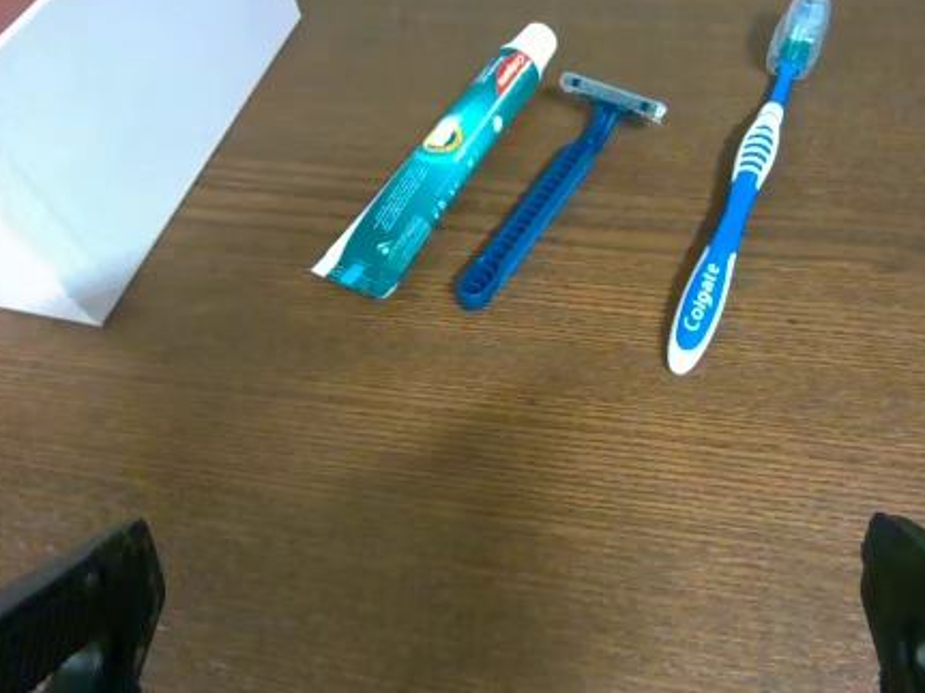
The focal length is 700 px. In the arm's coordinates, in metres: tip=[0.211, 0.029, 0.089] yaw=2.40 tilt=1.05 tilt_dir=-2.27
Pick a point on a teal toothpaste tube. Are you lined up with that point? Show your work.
Teal toothpaste tube: pixel (368, 256)
Spot straight below the gripper: (519, 671)
Error right in the picture ≈ -0.052 m
Error up in the picture ≈ 0.131 m
Picture right, in the arm's axes = (cos(yaw), sin(yaw)) = (cos(2.40), sin(2.40)) = (-0.737, 0.675)
Picture up, in the arm's axes = (-sin(yaw), cos(yaw)) = (-0.675, -0.737)
Move = error right × picture right + error up × picture up = -0.052 × (-0.737, 0.675) + 0.131 × (-0.675, -0.737) = (-0.050, -0.132) m
New position = tip + move = (0.211, 0.029) + (-0.050, -0.132) = (0.161, -0.103) m
Length of the move = √((-0.050)² + (-0.132)²) = 0.141 m
Lined up (within 0.02 m)? 0.141 ≥ 0.02, so no
